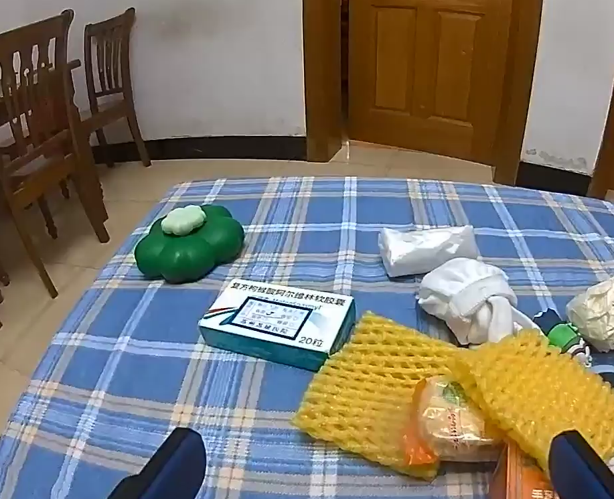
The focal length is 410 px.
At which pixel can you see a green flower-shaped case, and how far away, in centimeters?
(191, 246), 31.9 centimeters

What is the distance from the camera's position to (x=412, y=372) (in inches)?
8.21

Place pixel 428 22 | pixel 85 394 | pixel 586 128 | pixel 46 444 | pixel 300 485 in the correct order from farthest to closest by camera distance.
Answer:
pixel 428 22 → pixel 586 128 → pixel 85 394 → pixel 46 444 → pixel 300 485

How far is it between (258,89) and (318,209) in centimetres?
168.6

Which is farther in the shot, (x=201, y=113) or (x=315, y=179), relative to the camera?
(x=201, y=113)

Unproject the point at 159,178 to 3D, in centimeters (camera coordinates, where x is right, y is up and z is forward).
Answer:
(-78.9, 39.0, 207.1)

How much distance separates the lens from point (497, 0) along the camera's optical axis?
1.436 m

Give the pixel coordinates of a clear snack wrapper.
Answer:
(452,420)

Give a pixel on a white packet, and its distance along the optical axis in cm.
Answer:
[425, 246], 29.3 cm

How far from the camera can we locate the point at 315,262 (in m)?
0.329

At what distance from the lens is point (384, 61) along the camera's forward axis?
74.74 inches

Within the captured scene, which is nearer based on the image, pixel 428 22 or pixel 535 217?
pixel 535 217

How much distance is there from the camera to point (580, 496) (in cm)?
6.4

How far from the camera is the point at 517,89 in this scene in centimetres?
146.5

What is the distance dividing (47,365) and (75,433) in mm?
77

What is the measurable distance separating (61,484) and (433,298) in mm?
257

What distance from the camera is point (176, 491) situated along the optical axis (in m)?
0.081

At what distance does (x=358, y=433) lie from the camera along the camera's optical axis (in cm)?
18.1

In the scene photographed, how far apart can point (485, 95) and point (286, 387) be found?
188.4cm

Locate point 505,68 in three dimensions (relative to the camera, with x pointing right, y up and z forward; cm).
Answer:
(83.7, 84.9, 156.7)
